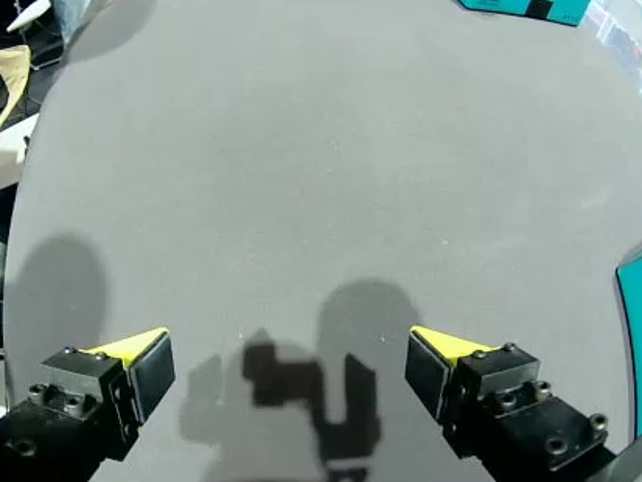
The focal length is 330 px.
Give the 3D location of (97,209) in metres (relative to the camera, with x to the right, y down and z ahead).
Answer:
(-0.202, -0.026, 0.248)

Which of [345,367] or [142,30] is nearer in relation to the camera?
[345,367]

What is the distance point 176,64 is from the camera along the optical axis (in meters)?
0.309

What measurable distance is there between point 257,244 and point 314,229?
44 millimetres

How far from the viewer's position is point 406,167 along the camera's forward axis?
0.875ft

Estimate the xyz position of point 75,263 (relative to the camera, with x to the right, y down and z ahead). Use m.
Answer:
(-0.213, 0.024, 0.230)

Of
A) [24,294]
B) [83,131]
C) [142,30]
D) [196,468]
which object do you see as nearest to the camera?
[196,468]

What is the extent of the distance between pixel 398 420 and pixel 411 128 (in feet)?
0.791

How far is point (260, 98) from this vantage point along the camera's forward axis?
290mm

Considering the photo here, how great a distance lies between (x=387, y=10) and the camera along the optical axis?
349 millimetres

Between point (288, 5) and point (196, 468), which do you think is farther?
point (288, 5)

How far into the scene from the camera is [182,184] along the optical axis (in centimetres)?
25.8

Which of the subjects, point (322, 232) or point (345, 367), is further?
point (322, 232)

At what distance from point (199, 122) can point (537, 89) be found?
39.1 cm

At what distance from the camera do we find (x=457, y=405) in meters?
0.076

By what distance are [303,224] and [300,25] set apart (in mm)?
257

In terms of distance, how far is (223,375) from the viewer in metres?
0.209

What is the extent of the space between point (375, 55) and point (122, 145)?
282 millimetres

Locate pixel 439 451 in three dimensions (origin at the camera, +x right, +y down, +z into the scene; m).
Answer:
(0.088, 0.153, 0.192)

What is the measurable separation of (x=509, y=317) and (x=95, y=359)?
262 mm

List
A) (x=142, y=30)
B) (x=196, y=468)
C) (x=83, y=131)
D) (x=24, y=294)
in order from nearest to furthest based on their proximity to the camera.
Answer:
(x=196, y=468)
(x=24, y=294)
(x=83, y=131)
(x=142, y=30)

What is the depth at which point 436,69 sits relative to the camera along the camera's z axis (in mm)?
310

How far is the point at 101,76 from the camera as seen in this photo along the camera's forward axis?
1.006 ft
